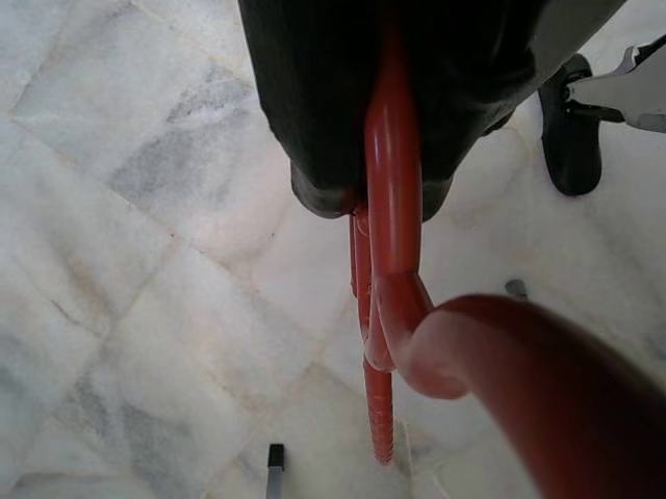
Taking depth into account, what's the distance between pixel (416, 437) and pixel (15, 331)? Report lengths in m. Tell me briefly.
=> Roughly 0.626 metres.
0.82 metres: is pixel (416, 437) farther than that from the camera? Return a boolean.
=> false
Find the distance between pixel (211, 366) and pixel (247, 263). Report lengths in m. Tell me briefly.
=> 0.164 metres or so.
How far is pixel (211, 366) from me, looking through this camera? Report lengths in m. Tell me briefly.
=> Close to 0.613 metres.
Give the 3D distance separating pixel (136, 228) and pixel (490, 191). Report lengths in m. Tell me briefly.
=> I'd say 0.509 metres.
